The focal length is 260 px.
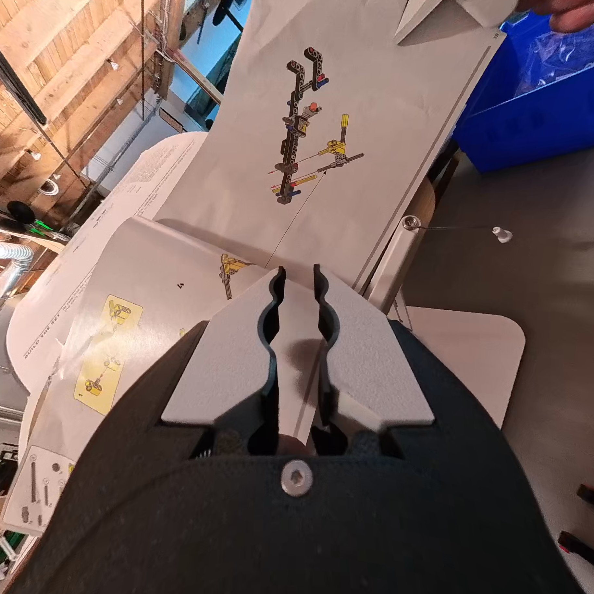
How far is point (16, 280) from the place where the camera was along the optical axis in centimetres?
496.5

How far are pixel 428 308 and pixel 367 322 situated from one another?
0.292 m

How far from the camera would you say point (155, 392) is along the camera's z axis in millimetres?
70

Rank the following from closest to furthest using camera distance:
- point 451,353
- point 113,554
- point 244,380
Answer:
point 113,554 → point 244,380 → point 451,353

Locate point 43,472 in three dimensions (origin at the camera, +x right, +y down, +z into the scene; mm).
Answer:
(-178, 123, 186)

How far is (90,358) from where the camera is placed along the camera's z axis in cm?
18.6

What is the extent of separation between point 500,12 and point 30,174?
22.882 ft

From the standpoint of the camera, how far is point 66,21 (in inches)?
123.34

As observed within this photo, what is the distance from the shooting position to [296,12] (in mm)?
209

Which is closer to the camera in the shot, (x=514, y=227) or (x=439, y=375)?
(x=439, y=375)

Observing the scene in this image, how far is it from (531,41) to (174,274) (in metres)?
0.598

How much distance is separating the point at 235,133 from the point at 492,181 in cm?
37.2

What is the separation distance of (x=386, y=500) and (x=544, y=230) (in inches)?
14.87

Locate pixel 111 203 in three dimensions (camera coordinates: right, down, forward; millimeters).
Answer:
(-220, -112, 313)

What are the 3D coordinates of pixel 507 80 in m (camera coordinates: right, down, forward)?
(0.326, -0.335, 0.401)

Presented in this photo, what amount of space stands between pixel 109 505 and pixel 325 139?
0.249m

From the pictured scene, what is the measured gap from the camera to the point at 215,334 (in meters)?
0.089

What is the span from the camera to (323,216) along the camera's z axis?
209mm

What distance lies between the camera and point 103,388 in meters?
0.179

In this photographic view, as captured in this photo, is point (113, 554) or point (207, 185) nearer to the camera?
point (113, 554)

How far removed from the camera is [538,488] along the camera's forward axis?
0.198 metres

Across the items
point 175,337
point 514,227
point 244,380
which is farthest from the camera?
point 514,227
